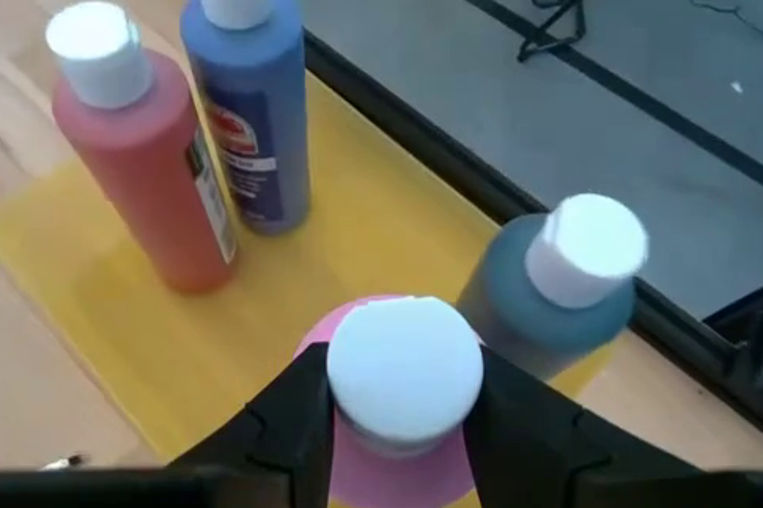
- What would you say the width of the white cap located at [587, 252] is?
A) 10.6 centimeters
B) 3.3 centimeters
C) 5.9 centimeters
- B
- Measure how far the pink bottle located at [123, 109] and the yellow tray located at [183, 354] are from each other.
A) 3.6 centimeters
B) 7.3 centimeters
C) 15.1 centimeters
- C
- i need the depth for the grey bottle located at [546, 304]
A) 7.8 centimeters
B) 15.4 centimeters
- B
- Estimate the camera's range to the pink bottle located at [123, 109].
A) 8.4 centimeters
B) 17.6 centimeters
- B
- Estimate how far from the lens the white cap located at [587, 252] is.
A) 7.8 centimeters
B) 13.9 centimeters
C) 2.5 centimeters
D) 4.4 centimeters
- B
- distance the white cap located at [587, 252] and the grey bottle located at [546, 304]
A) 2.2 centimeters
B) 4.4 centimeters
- A
